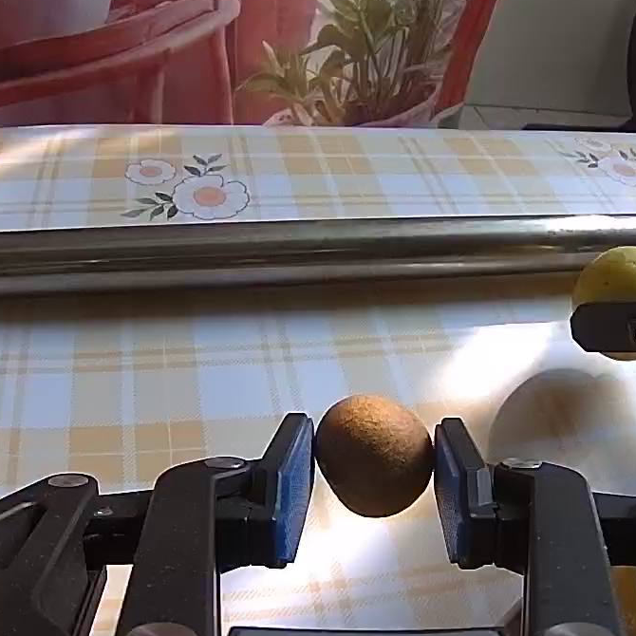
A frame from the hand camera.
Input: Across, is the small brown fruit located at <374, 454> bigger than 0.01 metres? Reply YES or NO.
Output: YES
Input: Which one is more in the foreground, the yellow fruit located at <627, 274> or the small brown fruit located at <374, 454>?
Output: small brown fruit
